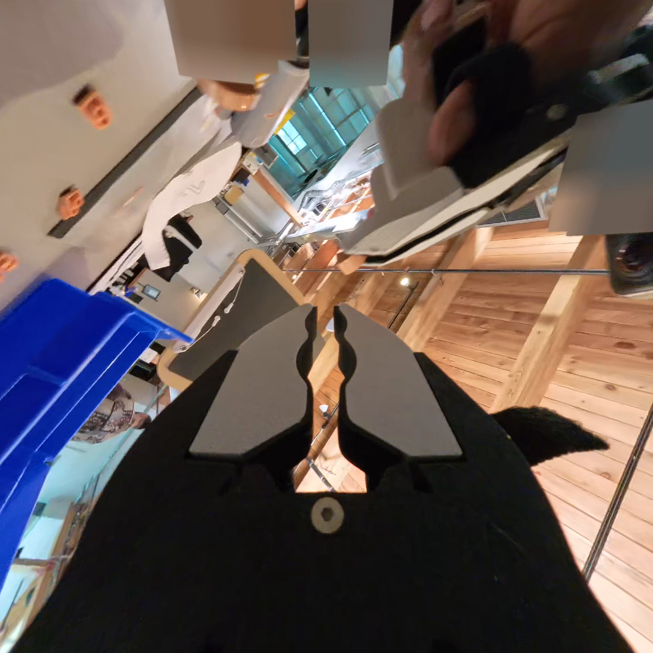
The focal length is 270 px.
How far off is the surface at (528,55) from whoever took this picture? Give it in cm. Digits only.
10.0
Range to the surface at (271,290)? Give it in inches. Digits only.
25.9
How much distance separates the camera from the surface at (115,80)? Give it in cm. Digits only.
9.6
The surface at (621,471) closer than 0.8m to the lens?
No.
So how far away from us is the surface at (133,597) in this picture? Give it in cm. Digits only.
4.0
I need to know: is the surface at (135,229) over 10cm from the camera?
Yes.
